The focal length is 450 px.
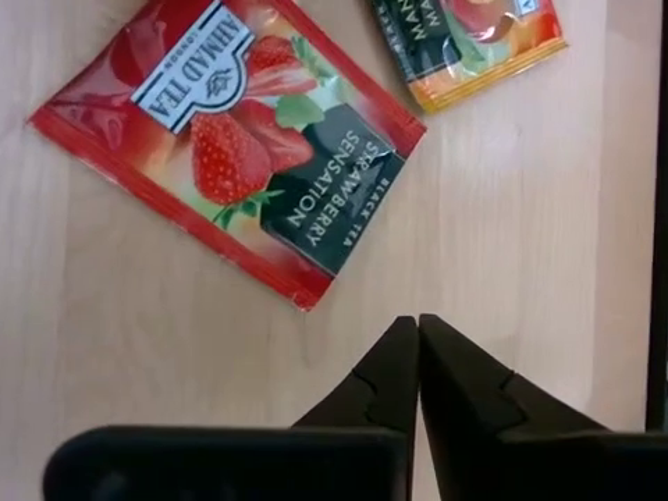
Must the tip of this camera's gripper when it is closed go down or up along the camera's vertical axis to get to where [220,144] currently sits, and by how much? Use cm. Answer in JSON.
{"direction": "up", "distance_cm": 4.6}

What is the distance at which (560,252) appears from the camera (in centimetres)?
17.5

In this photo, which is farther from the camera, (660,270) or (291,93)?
(660,270)

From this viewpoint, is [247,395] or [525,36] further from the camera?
[525,36]

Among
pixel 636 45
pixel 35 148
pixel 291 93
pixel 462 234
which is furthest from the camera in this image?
pixel 636 45

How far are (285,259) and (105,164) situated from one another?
0.152ft

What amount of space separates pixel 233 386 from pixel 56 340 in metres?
0.041

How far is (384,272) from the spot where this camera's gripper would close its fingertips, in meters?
0.032

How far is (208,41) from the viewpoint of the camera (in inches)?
4.25

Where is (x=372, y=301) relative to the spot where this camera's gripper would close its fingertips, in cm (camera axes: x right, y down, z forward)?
(-0.5, -0.5, 2.7)

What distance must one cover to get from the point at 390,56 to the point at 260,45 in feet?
0.136

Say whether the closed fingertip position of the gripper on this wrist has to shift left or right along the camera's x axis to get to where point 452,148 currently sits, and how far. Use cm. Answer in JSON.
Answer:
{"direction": "right", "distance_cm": 2.3}

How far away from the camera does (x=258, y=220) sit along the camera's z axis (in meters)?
0.115

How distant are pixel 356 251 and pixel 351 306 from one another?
16 millimetres

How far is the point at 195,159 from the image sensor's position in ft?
0.353

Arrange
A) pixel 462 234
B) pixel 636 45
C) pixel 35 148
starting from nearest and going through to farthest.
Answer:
pixel 35 148 < pixel 462 234 < pixel 636 45

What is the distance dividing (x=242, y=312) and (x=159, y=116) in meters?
0.051

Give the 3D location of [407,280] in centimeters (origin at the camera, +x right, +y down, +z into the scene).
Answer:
(2.3, 0.9, 14.1)

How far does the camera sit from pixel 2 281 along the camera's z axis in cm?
9.5

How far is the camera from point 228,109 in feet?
0.361

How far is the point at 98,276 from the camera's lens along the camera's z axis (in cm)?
10.3

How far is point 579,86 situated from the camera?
178 millimetres

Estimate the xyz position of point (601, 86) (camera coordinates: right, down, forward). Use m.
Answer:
(0.114, -0.070, 0.185)

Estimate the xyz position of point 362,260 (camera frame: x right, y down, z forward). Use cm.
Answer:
(0.9, 0.3, 13.3)

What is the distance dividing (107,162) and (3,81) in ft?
0.078

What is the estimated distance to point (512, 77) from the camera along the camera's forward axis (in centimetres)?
15.9
